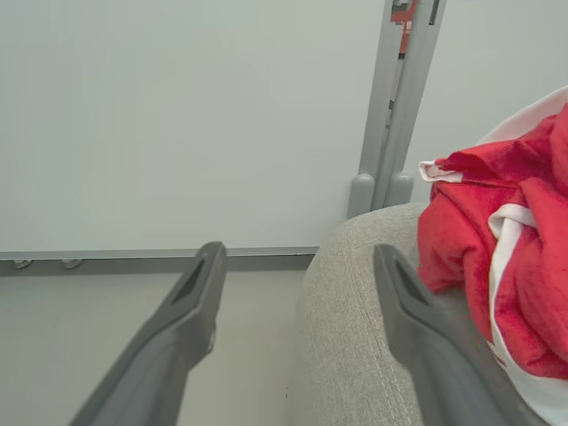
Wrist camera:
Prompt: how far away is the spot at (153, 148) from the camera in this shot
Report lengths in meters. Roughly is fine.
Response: 0.58 m

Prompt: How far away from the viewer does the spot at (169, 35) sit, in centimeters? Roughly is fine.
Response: 49 cm

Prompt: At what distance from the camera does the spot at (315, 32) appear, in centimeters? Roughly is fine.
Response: 50 cm

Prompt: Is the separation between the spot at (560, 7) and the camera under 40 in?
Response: yep

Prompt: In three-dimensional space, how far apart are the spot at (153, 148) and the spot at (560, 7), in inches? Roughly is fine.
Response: 24 in

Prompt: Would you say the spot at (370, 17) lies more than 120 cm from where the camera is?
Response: nope

